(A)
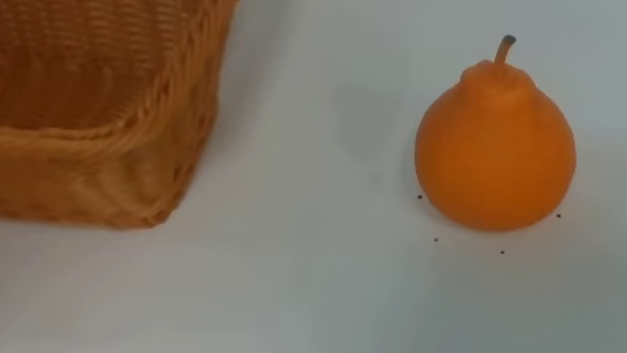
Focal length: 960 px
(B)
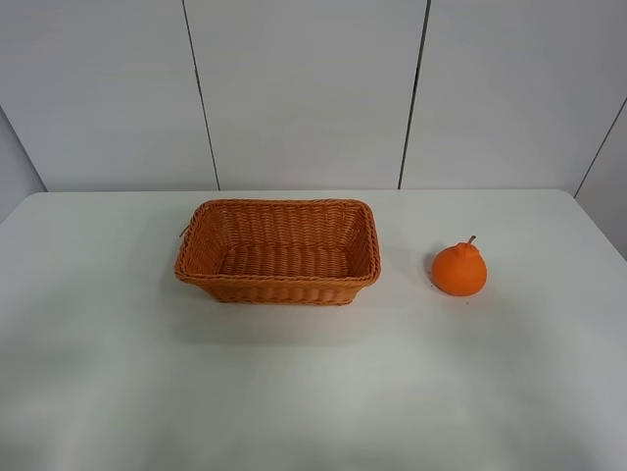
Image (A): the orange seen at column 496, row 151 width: 81 millimeters
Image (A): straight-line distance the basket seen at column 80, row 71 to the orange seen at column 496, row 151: 299 millimeters
